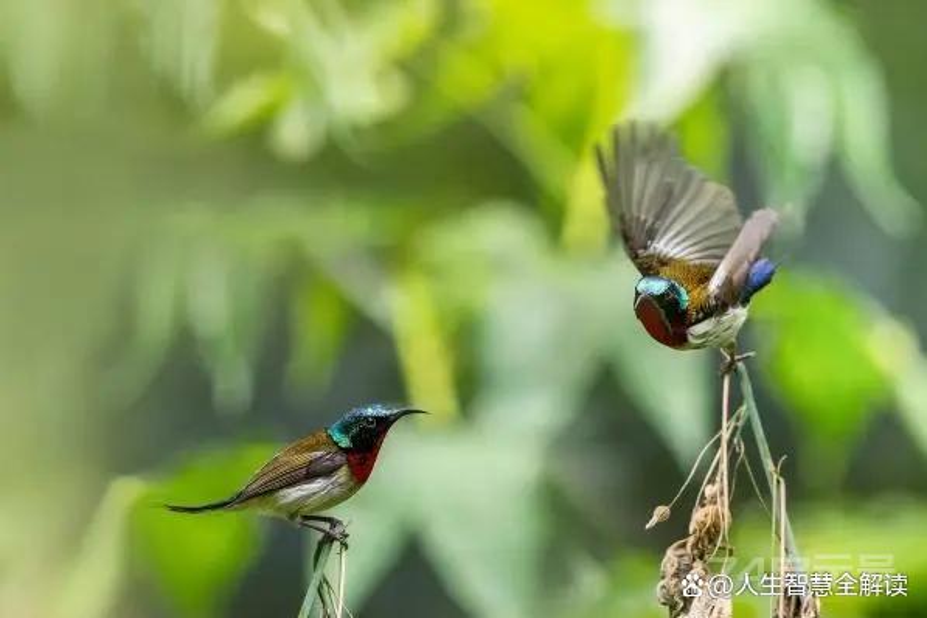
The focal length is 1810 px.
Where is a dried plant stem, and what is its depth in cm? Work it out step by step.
Location: (766, 457)
Edge pixels: (739, 364), (795, 559)
Size in pixels = sqrt((795 - 739)^2 + (559 - 364)^2) = 203 px
Real size: about 7.6 cm
Depth = focal length * real size / size in pixels = 1810 * 7.6 / 203 = 67.8 cm
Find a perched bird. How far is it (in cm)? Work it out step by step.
Location: (315, 472)
Edge pixels: (173, 510), (421, 410)
Size in pixels = sqrt((421 - 173)^2 + (510 - 410)^2) = 267 px
Real size: about 9.7 cm
Depth = focal length * real size / size in pixels = 1810 * 9.7 / 267 = 65.8 cm
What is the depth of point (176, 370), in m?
0.85
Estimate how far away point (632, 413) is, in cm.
87.6
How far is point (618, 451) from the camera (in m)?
0.87
